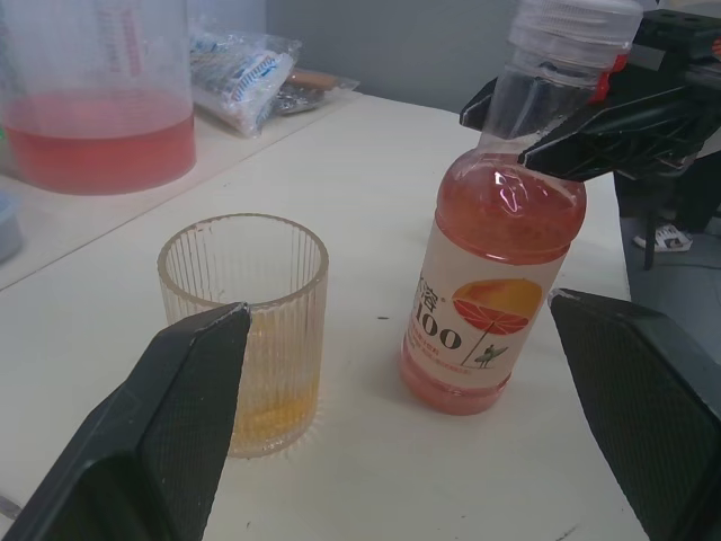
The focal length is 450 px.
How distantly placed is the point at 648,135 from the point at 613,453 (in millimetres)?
127

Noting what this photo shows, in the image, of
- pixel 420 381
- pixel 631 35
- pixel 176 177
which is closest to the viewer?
pixel 631 35

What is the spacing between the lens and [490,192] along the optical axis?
0.557 ft

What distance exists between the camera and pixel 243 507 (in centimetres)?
18.6

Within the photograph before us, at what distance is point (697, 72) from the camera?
0.160 metres

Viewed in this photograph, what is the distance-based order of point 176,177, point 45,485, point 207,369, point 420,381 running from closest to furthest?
point 45,485, point 207,369, point 420,381, point 176,177

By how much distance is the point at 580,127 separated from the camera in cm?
14.8

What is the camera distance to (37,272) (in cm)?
29.8

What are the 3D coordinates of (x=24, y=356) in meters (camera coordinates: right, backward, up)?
(-0.183, -0.239, -0.047)

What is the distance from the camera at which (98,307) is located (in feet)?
0.907

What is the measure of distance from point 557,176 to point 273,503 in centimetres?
17.5

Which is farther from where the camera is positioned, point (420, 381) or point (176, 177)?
point (176, 177)

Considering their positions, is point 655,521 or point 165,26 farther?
point 165,26

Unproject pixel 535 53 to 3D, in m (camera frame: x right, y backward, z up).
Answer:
(0.058, -0.144, 0.071)

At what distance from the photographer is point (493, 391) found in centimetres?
22.8

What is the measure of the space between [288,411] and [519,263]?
0.123 m

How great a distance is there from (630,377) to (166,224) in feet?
1.176

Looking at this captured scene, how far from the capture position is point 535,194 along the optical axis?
166 mm

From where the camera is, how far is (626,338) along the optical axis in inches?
2.86

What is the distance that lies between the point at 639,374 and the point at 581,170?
115 mm

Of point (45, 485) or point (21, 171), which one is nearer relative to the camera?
point (45, 485)

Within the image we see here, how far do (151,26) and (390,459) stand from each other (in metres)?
0.372

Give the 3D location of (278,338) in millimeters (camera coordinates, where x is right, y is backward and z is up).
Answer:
(-31, -172, -26)
